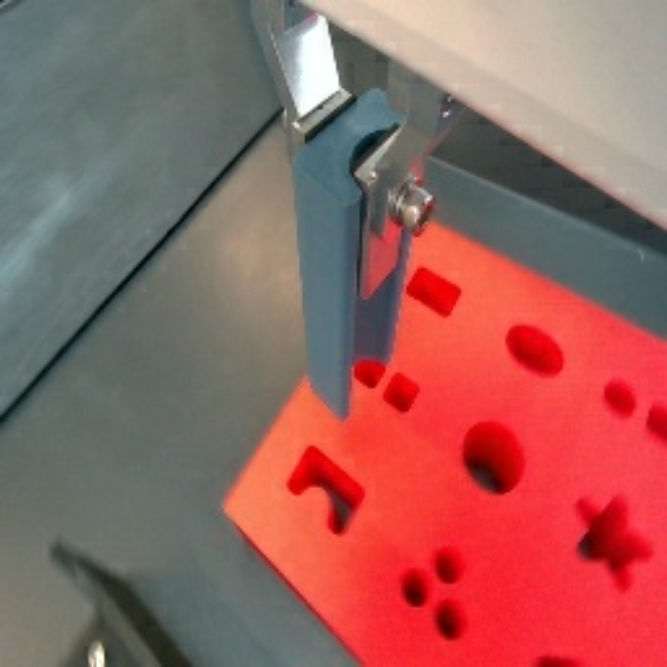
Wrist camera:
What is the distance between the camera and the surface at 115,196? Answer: Approximately 16.0 inches
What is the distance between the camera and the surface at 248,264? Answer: Approximately 15.9 inches
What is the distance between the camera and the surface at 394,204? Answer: Approximately 4.5 inches
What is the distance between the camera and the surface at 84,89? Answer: Approximately 15.7 inches
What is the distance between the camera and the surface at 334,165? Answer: Approximately 4.6 inches
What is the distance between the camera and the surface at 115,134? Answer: Approximately 16.2 inches
